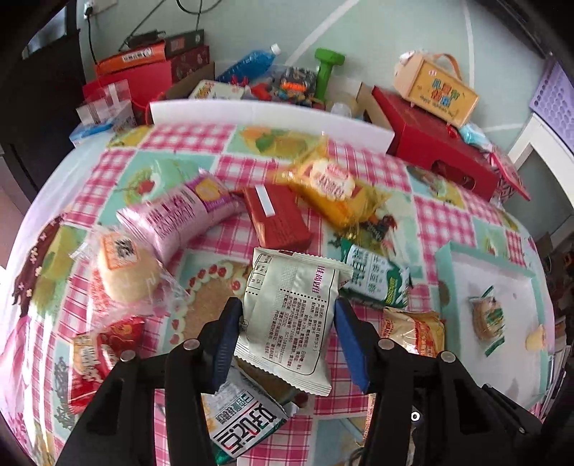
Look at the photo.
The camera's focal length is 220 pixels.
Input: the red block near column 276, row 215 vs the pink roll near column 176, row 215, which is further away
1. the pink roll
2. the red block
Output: 2
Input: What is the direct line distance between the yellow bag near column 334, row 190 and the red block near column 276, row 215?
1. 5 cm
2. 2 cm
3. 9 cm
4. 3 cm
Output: 1
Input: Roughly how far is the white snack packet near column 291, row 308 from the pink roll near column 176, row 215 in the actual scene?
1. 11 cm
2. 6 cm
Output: 1
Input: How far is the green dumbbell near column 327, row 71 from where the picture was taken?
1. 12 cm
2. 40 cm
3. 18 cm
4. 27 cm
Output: 2
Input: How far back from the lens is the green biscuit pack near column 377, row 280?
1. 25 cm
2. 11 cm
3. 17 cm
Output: 3
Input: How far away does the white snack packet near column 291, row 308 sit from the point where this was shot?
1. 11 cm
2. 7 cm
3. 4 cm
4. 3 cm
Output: 1
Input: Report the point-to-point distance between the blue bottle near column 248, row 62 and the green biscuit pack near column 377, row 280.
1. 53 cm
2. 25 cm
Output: 1
